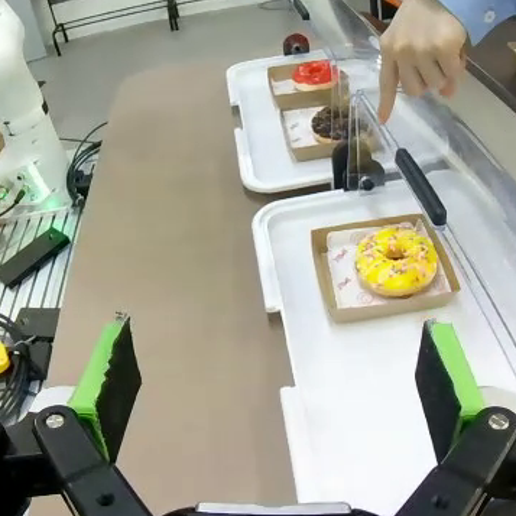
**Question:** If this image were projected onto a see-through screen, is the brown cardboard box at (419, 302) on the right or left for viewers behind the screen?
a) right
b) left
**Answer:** b

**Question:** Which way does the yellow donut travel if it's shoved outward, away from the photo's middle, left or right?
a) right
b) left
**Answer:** a

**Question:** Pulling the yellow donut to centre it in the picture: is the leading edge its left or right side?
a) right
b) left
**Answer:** b

